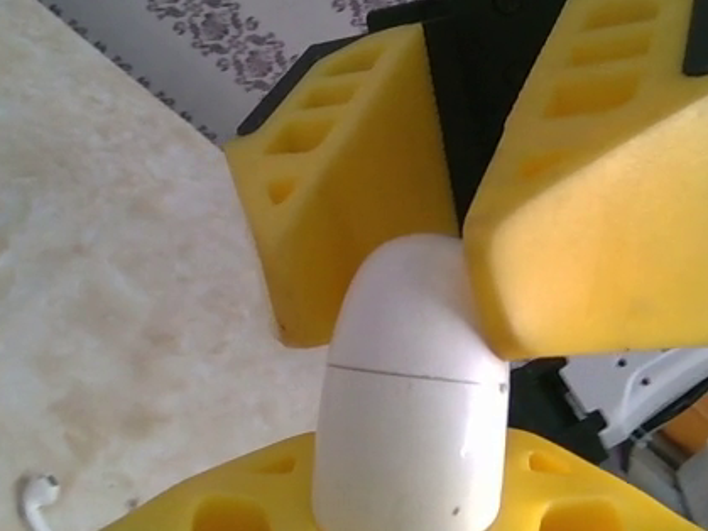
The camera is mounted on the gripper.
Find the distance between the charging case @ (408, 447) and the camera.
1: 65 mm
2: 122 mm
1
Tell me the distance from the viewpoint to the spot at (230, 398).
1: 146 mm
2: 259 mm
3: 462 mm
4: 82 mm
3
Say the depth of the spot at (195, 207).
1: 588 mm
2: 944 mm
1
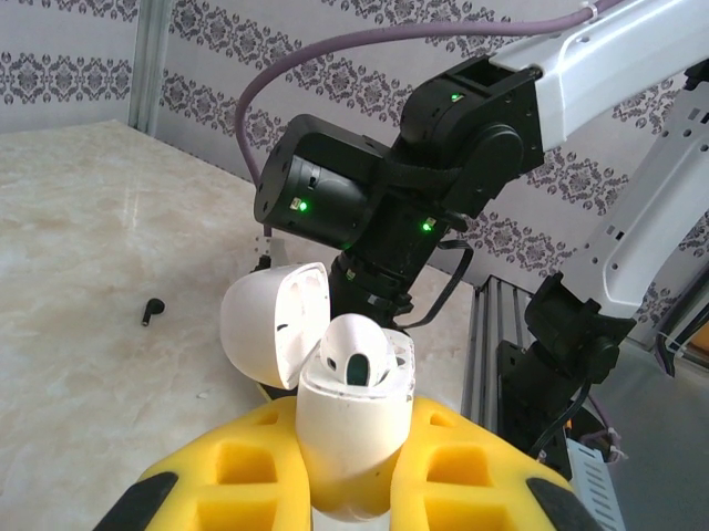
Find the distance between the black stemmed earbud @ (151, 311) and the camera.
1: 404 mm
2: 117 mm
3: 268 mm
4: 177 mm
1
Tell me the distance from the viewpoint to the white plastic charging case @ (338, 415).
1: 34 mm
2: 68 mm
2
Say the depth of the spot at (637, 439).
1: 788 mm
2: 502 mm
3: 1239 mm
2
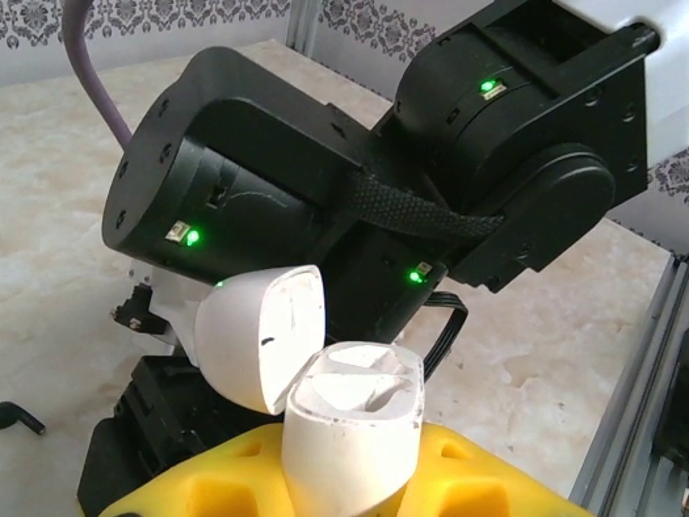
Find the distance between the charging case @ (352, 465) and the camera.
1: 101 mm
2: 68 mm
2
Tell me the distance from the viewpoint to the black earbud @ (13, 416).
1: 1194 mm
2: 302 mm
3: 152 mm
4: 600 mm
2
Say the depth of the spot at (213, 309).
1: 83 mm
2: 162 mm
1
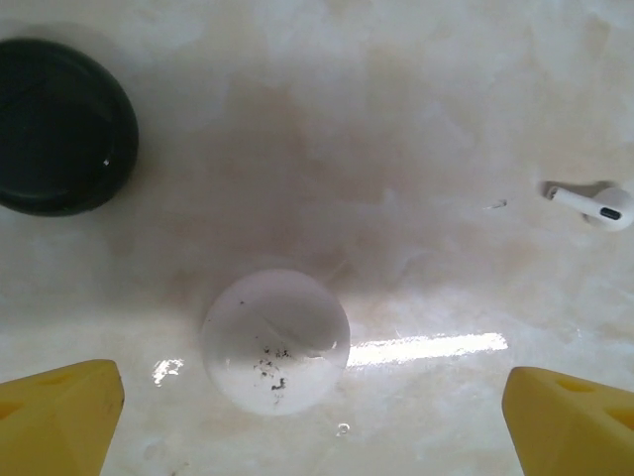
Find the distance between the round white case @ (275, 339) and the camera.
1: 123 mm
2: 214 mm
1
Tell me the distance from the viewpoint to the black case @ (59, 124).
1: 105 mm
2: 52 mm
1
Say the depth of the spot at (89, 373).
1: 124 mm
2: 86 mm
2
